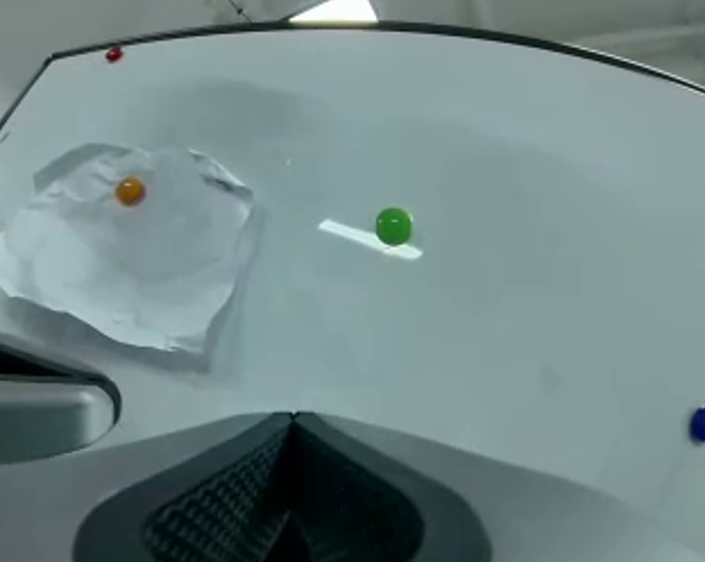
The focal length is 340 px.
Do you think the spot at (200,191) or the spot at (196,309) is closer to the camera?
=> The spot at (196,309).
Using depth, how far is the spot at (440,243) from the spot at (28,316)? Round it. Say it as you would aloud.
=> Forty centimetres.
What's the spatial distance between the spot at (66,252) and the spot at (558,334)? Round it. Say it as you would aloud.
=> Forty-five centimetres.
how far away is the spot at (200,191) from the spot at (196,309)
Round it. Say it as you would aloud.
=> Twelve centimetres.
